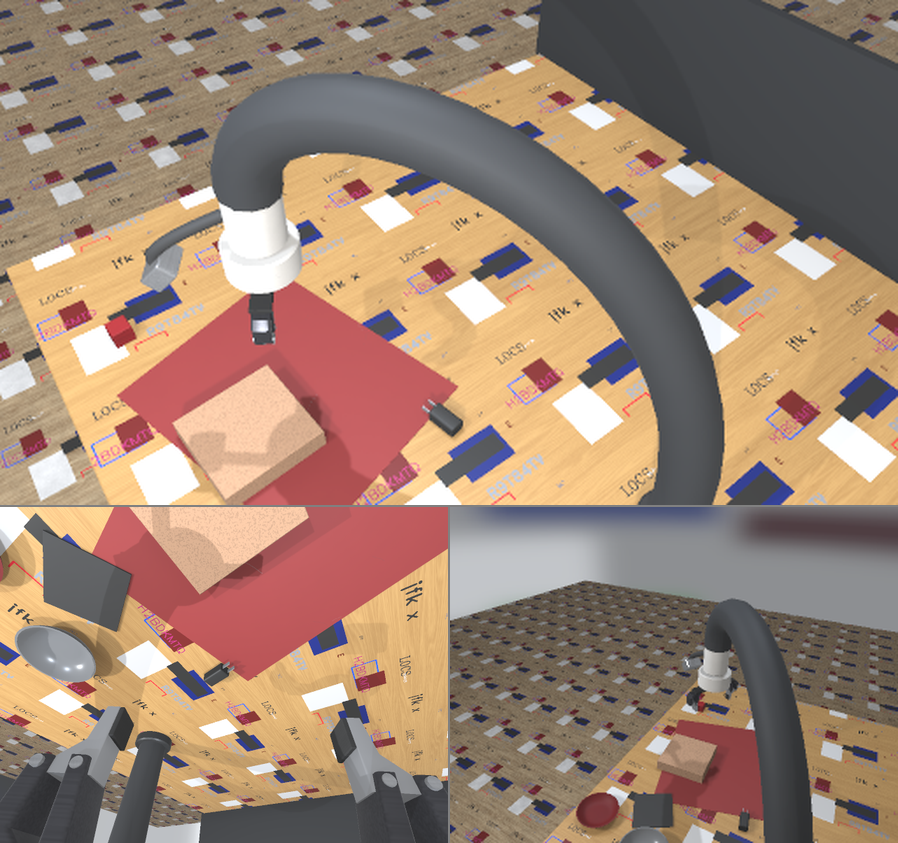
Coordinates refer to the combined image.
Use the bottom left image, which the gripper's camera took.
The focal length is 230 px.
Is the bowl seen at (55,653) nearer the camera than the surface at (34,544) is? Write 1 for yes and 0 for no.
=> 0
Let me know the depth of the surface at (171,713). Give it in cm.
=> 51.0 centimeters
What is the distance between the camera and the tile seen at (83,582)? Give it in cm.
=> 30.4 centimeters
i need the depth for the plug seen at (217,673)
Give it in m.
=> 0.390 meters
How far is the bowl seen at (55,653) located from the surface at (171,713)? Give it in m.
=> 0.241 meters
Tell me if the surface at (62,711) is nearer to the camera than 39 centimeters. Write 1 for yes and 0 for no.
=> 0
